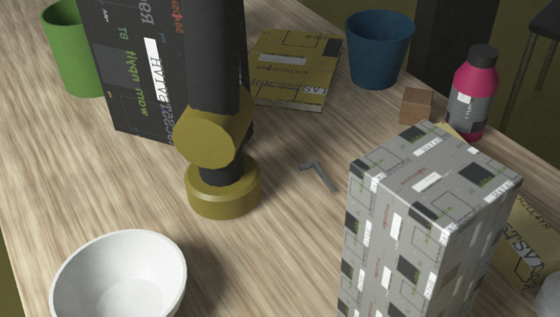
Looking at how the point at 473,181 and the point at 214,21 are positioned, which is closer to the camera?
the point at 473,181

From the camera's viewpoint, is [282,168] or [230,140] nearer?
[230,140]

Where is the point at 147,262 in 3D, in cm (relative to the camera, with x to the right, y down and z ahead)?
(-12.0, 9.4, 46.4)

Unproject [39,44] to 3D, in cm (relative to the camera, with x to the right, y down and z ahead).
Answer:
(-37.6, -17.8, 80.3)

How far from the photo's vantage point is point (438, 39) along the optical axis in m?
1.590

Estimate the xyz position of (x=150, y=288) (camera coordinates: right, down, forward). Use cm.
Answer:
(-11.5, 11.6, 45.5)

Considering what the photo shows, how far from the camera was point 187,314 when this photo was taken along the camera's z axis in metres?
0.440

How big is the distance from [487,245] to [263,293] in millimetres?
208

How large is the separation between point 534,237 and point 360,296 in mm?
183

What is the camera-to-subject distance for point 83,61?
65.2cm

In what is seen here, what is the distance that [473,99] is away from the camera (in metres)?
0.560

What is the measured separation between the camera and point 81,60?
650 millimetres

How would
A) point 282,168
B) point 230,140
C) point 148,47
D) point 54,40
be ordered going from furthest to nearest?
1. point 54,40
2. point 282,168
3. point 148,47
4. point 230,140

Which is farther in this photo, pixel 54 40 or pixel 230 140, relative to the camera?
pixel 54 40

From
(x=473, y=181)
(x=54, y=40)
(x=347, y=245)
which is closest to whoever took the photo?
(x=473, y=181)

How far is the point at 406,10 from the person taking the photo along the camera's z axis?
110.16 inches

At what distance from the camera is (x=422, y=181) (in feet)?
0.956

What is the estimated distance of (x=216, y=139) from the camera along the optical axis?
0.450 m

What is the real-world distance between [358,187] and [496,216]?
81 mm

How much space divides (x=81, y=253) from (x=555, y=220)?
0.449 metres

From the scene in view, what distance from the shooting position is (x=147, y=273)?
0.463m

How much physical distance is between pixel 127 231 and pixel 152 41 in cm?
19.2

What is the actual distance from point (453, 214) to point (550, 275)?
0.225 m
